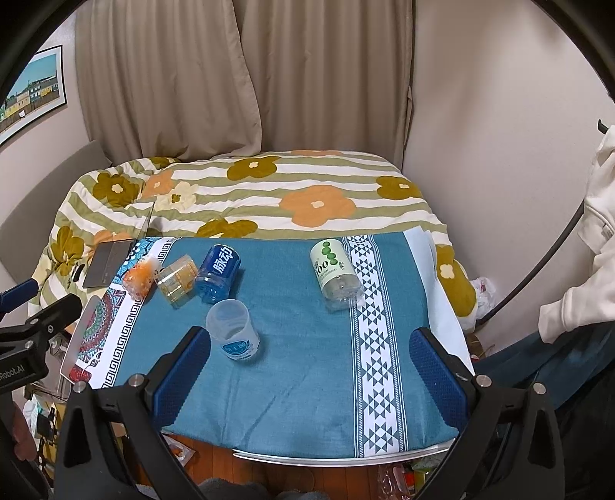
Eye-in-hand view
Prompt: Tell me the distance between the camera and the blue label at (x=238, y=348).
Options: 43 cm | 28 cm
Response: 28 cm

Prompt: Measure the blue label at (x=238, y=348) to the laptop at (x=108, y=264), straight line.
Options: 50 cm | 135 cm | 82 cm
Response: 82 cm

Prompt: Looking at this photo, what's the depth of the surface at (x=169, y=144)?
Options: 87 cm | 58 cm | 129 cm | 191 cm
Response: 129 cm

